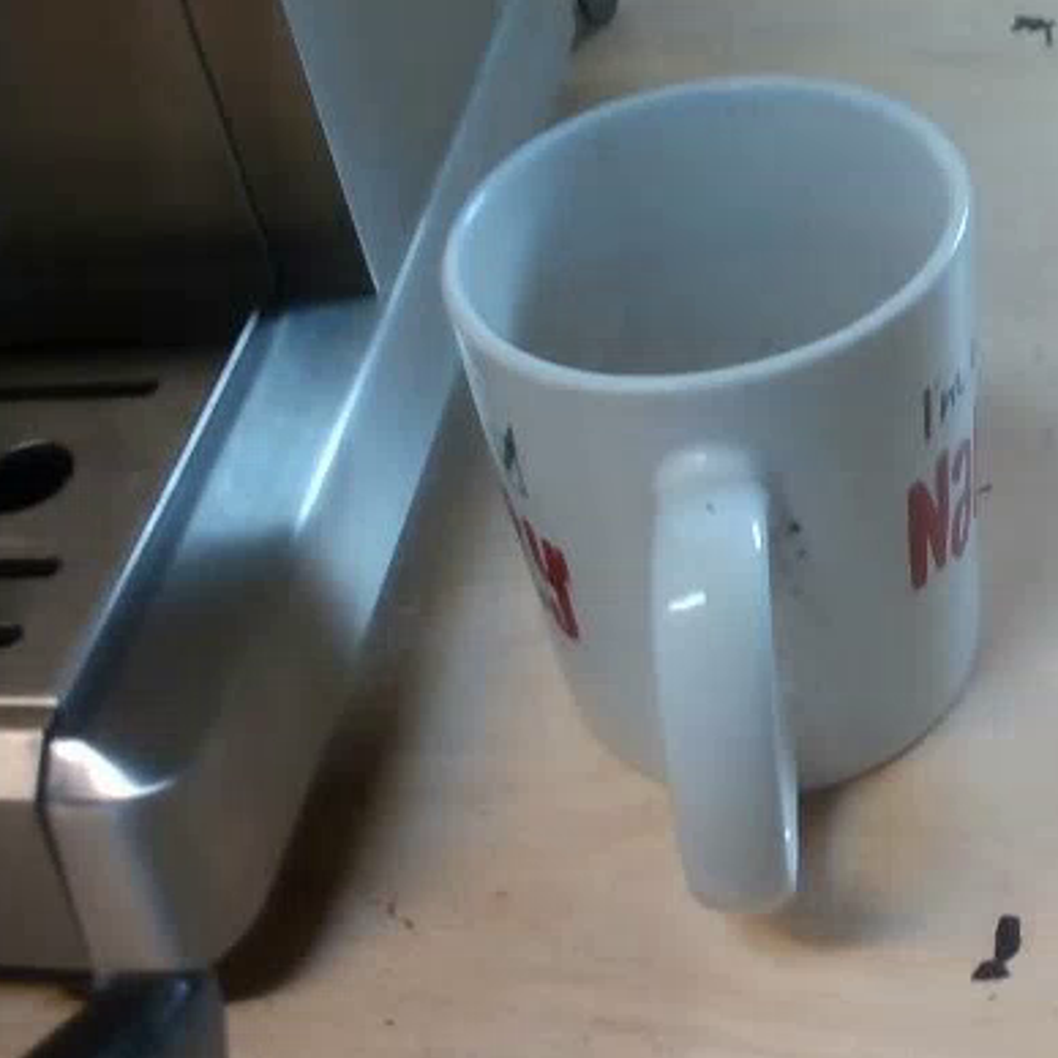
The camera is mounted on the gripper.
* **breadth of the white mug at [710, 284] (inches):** 3.0
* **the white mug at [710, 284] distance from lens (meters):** 0.298
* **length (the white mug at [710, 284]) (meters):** 0.120
